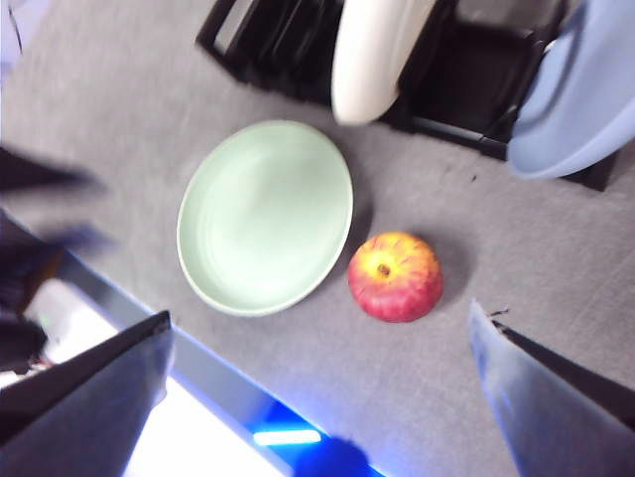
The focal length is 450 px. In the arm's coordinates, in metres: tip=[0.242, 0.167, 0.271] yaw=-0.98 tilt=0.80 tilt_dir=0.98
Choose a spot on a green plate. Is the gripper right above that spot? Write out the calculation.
Green plate: at (265, 214)
Spot straight below the gripper: (441, 375)
Gap right in the picture ≈ -0.163 m
Gap up in the picture ≈ 0.160 m
Picture right, in the arm's axes = (cos(yaw), sin(yaw)) = (cos(-0.98), sin(-0.98)) = (0.557, -0.830)
Picture up, in the arm's axes = (-sin(yaw), cos(yaw)) = (0.830, 0.557)
Move = gap right · picture right + gap up · picture up = -0.163 · (0.557, -0.830) + 0.160 · (0.830, 0.557) = (0.042, 0.224) m
New position = tip + move = (0.242, 0.167) + (0.042, 0.224) = (0.284, 0.391) m
Length of the move = √(0.042² + 0.224²) = 0.228 m
Lined up (within 0.02 m)? 0.228 ≥ 0.02, so no
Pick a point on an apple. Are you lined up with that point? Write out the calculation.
Apple: at (395, 278)
Spot straight below the gripper: (441, 375)
Gap right in the picture ≈ -0.019 m
Gap up in the picture ≈ 0.065 m
Picture right, in the arm's axes = (cos(yaw), sin(yaw)) = (cos(-0.98), sin(-0.98)) = (0.557, -0.830)
Picture up, in the arm's axes = (-sin(yaw), cos(yaw)) = (0.830, 0.557)
Move = gap right · picture right + gap up · picture up = -0.019 · (0.557, -0.830) + 0.065 · (0.830, 0.557) = (0.043, 0.052) m
New position = tip + move = (0.242, 0.167) + (0.043, 0.052) = (0.285, 0.219) m
Length of the move = √(0.043² + 0.052²) = 0.067 m
Lined up (within 0.02 m)? 0.067 ≥ 0.02, so no
